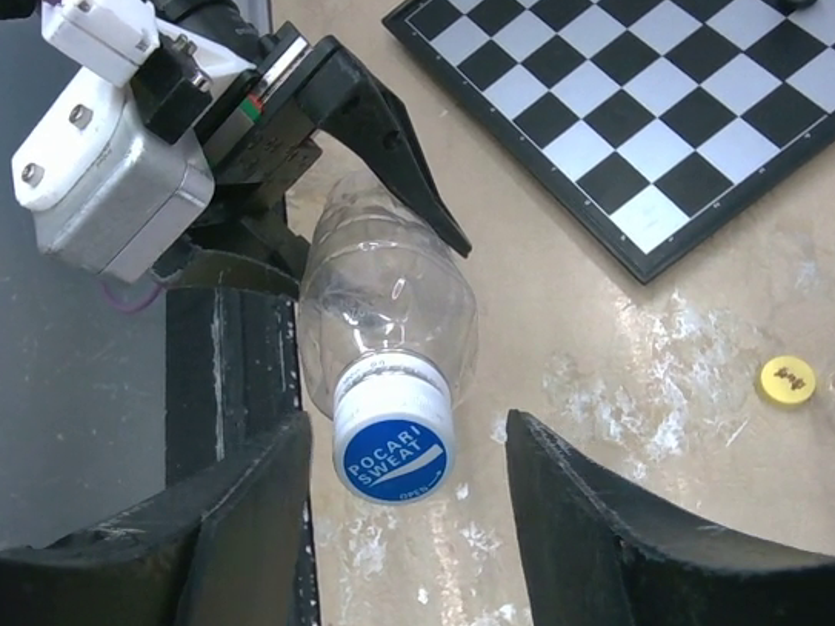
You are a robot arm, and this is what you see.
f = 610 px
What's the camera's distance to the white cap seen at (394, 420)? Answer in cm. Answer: 13.7 cm
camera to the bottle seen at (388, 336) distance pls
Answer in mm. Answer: 165 mm
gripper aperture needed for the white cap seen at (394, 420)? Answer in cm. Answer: 2.8 cm
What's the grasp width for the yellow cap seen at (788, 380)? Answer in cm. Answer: 3.0 cm
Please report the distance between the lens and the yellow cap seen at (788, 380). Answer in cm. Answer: 34.9 cm
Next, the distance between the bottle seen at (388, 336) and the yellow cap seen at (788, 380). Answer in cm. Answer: 29.2 cm
